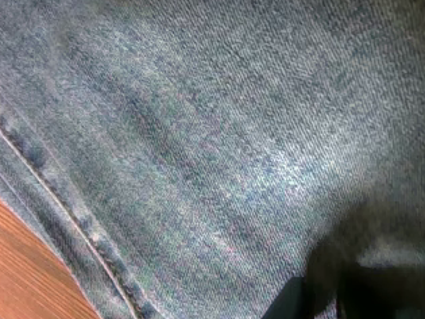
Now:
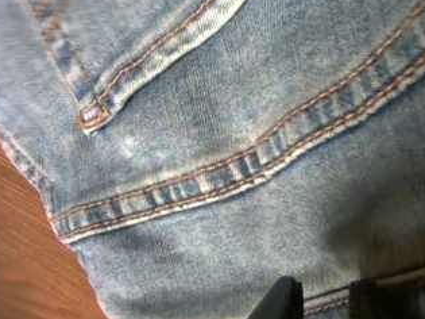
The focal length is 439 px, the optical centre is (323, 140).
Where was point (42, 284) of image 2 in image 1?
[5, 318]
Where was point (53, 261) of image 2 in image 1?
[11, 298]
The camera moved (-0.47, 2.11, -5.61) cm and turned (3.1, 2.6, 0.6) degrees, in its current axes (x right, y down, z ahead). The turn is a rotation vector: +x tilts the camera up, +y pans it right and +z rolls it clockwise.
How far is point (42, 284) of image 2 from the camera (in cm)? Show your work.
In image 1: (5, 318)
Lens distortion: too large to triangulate
Depth ≈ 29.1 cm
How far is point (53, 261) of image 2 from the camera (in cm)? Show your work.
In image 1: (11, 298)
Lens distortion: too large to triangulate
Depth ≈ 27.4 cm
